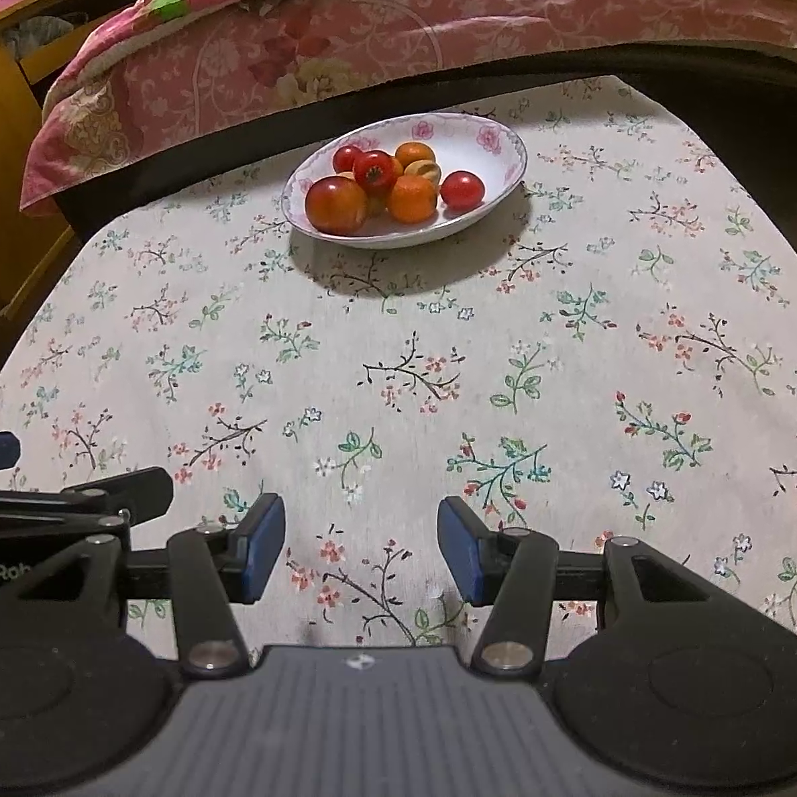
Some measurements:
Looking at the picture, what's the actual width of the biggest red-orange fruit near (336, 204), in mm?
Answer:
42 mm
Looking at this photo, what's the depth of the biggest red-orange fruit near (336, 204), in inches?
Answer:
12.1 in
